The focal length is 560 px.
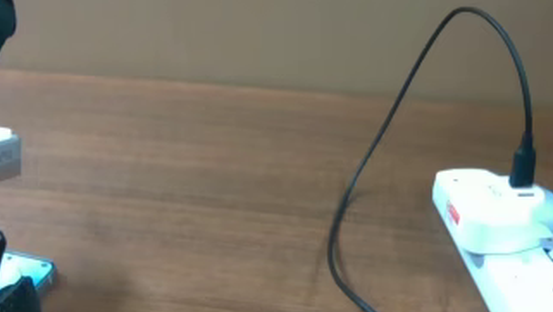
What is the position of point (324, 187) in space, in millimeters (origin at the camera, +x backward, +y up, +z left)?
(-471, -25, -41)

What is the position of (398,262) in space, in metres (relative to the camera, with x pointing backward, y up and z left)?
(-0.392, -0.074, -0.086)

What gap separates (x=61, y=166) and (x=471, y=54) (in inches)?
17.06

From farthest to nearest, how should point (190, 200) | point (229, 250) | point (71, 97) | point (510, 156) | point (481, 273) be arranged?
point (71, 97)
point (510, 156)
point (190, 200)
point (229, 250)
point (481, 273)

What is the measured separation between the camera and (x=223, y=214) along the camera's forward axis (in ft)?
1.44

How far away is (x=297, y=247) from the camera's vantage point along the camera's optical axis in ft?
1.33

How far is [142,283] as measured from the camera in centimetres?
37.2

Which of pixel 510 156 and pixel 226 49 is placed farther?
pixel 226 49

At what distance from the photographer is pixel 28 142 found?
0.53 meters

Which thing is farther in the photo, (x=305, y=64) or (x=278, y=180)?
(x=305, y=64)

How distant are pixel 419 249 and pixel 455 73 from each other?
28.5cm

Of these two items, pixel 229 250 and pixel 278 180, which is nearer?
pixel 229 250

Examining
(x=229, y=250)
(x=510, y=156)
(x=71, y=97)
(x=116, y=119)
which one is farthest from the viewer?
(x=71, y=97)

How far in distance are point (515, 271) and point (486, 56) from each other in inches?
12.79

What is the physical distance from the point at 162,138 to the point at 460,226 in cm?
29.0

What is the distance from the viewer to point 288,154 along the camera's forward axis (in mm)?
518

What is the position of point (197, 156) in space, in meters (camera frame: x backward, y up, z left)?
(-0.512, 0.001, 0.070)

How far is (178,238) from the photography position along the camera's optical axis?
41.0cm

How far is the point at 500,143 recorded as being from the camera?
0.54 metres

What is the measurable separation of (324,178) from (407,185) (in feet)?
0.23

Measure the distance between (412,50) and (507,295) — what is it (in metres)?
0.34

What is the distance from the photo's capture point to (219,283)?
0.37 m

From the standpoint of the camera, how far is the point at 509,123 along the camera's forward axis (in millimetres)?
582
